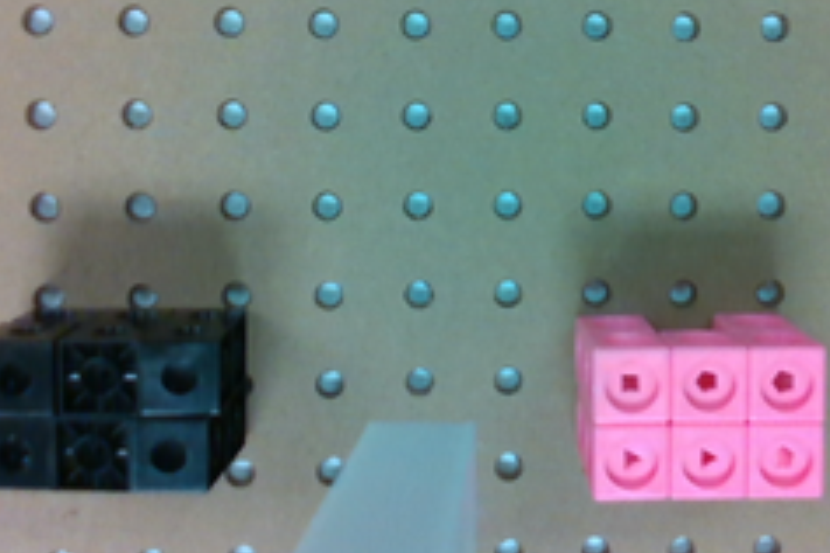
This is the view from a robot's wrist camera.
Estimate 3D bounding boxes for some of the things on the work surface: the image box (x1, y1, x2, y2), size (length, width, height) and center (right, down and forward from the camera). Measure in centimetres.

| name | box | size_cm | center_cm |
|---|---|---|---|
| black plastic block | [133, 312, 245, 416] | [2.4, 2.1, 3.8] | [-5.7, 1.9, 29.4] |
| black plastic block | [133, 392, 245, 490] | [2.2, 1.8, 3.8] | [-5.6, 3.9, 29.7] |
| pink plastic block | [578, 318, 669, 427] | [2.1, 2.1, 4.0] | [5.4, 2.2, 28.8] |
| pink plastic block | [714, 315, 826, 424] | [2.2, 2.1, 4.0] | [9.4, 2.3, 28.7] |

